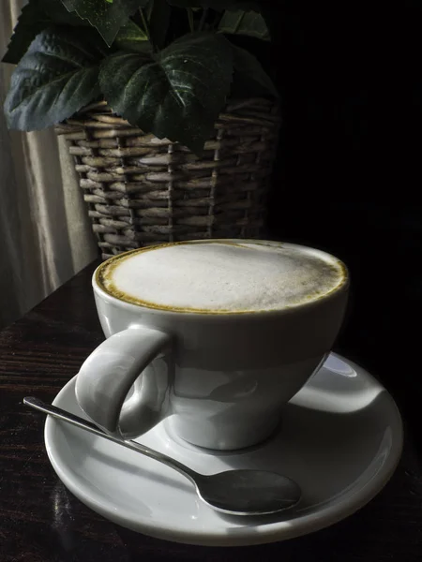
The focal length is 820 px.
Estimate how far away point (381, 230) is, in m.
0.665
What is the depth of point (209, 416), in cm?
35.2
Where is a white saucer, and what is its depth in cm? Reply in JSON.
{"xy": [304, 450], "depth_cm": 35.6}
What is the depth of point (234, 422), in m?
0.352
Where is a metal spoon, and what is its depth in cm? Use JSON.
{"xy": [211, 486], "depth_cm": 32.4}
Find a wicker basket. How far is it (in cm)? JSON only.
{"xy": [173, 178], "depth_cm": 56.7}
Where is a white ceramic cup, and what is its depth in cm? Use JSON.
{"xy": [203, 366], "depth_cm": 32.9}
